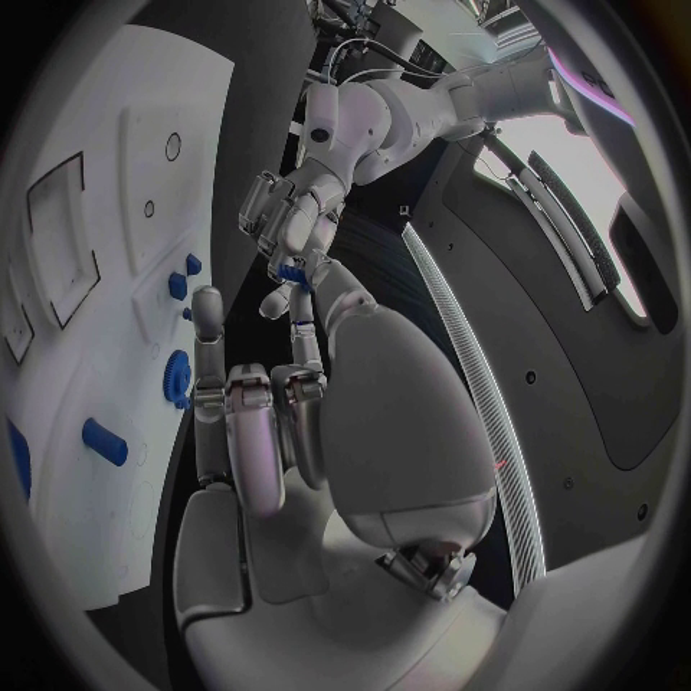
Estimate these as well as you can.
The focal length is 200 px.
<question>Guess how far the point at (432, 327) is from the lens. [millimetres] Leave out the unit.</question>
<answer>1554</answer>
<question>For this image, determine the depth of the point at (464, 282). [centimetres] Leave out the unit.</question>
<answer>152.9</answer>
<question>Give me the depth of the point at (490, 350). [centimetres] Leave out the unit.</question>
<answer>120.6</answer>
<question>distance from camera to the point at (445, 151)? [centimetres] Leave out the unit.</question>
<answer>183.1</answer>
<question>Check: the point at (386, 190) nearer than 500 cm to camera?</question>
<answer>Yes.</answer>
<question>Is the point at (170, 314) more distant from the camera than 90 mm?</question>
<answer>Yes.</answer>
